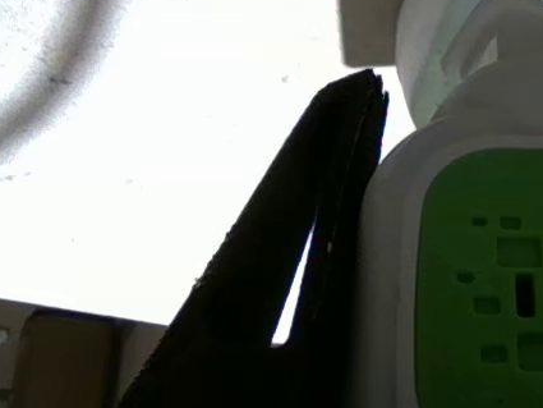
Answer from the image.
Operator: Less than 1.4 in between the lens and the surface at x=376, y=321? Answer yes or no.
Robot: no
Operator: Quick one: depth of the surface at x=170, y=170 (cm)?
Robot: ~24.7 cm
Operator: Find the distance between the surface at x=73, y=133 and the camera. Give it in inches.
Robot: ~9.2 in
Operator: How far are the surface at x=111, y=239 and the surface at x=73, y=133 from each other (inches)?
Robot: ~2.0 in
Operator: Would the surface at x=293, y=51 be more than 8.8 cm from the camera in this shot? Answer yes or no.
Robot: yes
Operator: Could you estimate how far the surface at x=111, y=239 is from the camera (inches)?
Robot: ~10.9 in
